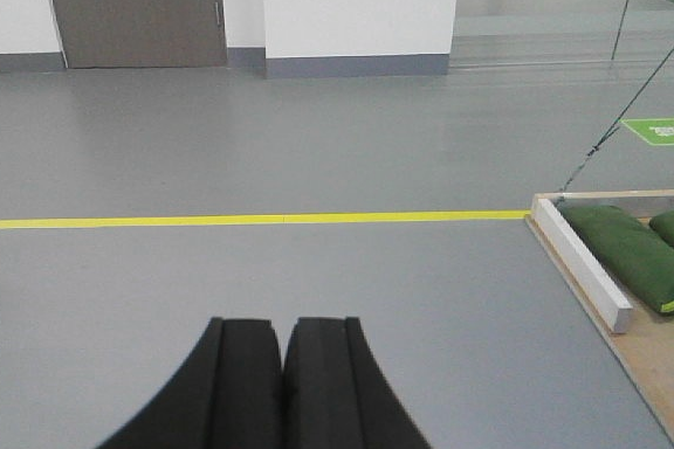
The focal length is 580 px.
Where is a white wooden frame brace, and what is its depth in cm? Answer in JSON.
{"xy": [582, 262], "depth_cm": 146.5}
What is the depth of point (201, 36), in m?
3.184
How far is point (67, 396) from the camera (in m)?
1.246
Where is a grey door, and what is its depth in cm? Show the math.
Location: (138, 8)
Endpoints: (54, 12), (222, 12)
Size in pixels = 222 - 54 = 168 px
True size ≈ 90.7 cm
Distance = focal length * true size / size in pixels = 580 * 90.7 / 168 = 313.1 cm
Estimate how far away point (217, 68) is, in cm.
322.1
